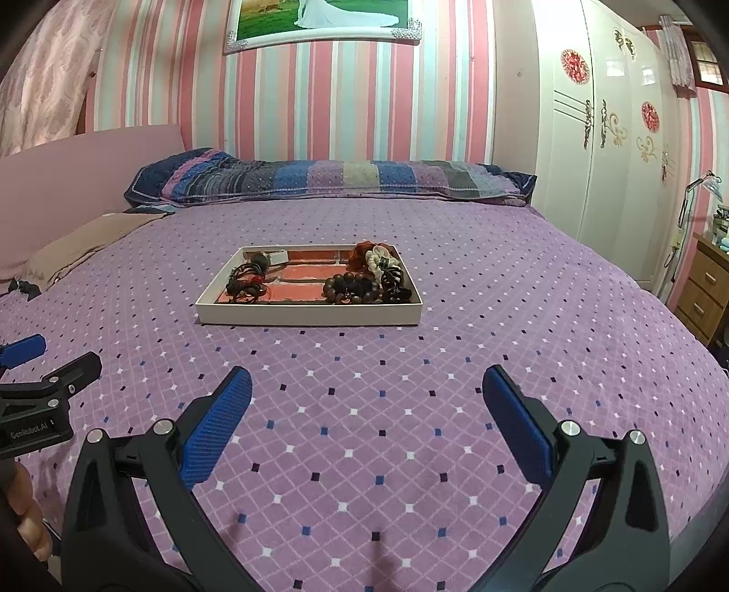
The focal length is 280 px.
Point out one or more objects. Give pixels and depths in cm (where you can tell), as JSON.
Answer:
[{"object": "shallow white tray", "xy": [310, 315], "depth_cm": 37.9}, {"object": "white wardrobe", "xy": [606, 137]}, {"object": "cream scrunchie", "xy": [372, 255], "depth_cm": 50.4}]

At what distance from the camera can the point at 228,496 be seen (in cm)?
16.8

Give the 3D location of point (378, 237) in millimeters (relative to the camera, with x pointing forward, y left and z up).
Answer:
(722, -39, 134)

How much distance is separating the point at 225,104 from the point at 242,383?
7.140 feet

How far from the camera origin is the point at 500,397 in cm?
9.0

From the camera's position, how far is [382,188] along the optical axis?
47.63 inches

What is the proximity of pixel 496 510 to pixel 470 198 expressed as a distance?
1.308m

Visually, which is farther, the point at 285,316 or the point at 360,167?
the point at 360,167

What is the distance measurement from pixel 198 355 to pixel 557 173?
1.659m

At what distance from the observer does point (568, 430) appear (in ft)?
0.192

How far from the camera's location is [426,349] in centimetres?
35.0

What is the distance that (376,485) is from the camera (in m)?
0.190

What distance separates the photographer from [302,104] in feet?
5.097

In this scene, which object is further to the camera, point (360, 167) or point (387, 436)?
point (360, 167)

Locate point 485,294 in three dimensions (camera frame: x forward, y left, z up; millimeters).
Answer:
(478, -221, -8)

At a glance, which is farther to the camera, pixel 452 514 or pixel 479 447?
pixel 479 447

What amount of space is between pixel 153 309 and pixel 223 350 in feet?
0.686

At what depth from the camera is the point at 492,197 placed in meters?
1.234
